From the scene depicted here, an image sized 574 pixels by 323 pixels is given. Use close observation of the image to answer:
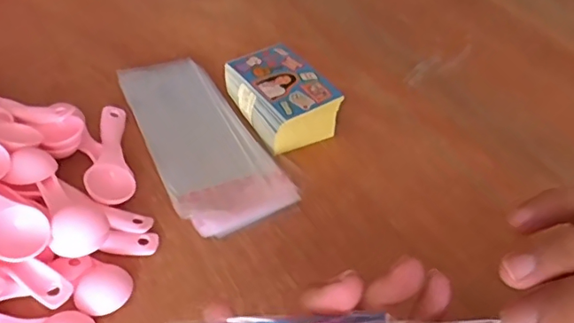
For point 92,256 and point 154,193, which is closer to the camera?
point 92,256

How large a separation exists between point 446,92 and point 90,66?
1.197ft

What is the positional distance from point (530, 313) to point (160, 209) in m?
0.285

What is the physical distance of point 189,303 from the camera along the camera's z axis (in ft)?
1.161

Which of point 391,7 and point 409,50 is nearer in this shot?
point 409,50

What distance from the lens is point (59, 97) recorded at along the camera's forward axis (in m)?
0.503

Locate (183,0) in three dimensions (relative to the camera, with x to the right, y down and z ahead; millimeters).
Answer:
(-127, -198, 653)

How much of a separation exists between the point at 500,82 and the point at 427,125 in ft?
0.397

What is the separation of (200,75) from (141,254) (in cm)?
21.2

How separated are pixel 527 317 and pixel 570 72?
472mm

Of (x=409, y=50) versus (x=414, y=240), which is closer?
(x=414, y=240)

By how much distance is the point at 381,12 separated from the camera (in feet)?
2.181

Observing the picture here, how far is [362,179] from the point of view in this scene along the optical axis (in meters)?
0.442

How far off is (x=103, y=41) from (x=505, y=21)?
1.592 ft

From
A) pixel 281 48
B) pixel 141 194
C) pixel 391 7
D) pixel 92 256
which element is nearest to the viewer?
pixel 92 256

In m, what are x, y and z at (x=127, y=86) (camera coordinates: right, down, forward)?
(-0.151, -0.071, 0.499)

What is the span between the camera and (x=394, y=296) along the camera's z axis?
0.717ft

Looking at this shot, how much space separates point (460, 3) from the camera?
0.689m

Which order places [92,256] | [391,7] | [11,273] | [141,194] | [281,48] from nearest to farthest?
[11,273], [92,256], [141,194], [281,48], [391,7]

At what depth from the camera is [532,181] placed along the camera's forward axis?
455mm

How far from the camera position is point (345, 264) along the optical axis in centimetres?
38.4

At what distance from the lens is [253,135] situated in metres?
0.473

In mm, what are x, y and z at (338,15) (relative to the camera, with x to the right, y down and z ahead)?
(64, -179, 651)
